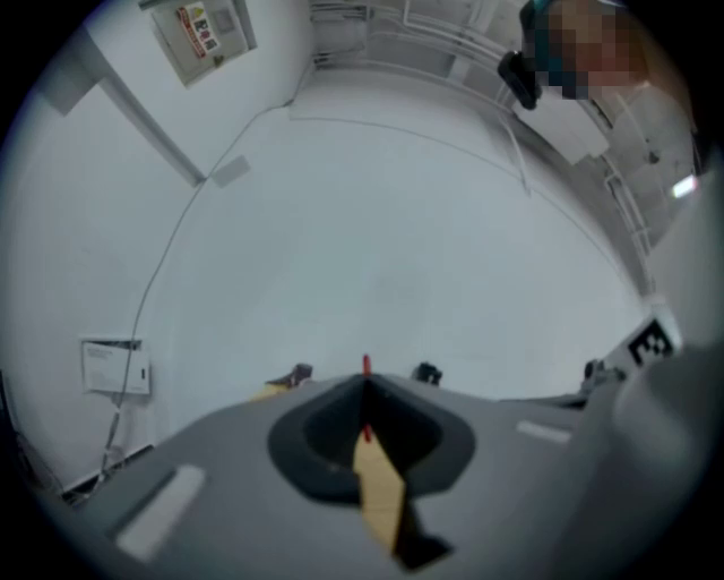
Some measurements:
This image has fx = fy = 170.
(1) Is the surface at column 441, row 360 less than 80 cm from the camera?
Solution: Yes.
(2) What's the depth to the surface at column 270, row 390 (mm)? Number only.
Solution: 469
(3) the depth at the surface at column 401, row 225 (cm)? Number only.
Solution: 66.4
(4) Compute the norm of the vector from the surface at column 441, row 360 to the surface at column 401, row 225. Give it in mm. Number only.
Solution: 553
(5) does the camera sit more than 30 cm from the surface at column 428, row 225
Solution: Yes.
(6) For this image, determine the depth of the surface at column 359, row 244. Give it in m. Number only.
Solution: 0.638
